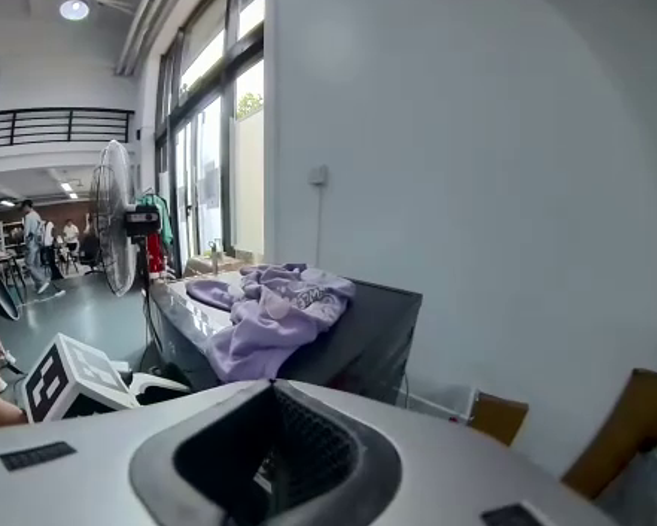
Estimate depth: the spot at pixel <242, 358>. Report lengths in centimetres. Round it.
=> Approximately 22 centimetres.
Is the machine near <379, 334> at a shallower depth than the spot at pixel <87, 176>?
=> Yes.
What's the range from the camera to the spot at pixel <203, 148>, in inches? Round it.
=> Approximately 85 inches.
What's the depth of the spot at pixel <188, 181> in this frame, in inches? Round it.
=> Approximately 94 inches.
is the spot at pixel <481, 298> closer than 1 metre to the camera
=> Yes.
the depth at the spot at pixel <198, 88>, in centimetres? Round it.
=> Approximately 188 centimetres.
